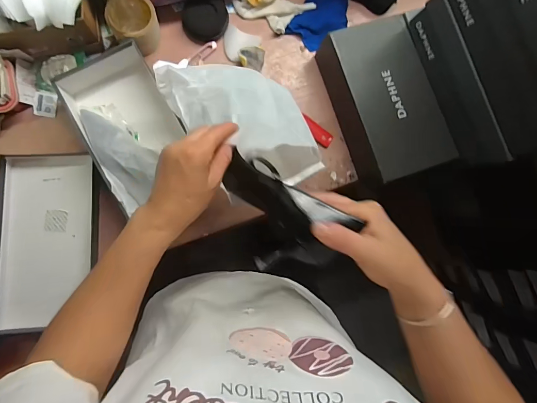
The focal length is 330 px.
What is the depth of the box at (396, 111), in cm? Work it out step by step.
Endpoints: (357, 25), (411, 174)
True size ≈ 30.8 cm
Size in pixels = sqrt((411 - 357)^2 + (174 - 25)^2) = 158 px
Depth = focal length * true size / size in pixels = 330 * 30.8 / 158 = 64.3 cm
